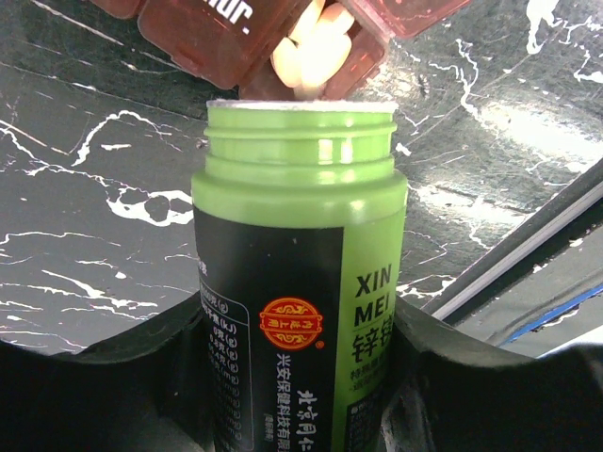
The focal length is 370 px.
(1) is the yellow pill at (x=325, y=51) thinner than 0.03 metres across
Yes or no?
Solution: Yes
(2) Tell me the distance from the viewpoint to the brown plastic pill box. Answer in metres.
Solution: 0.093 metres
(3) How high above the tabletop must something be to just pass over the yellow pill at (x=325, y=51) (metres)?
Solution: 0.019 metres
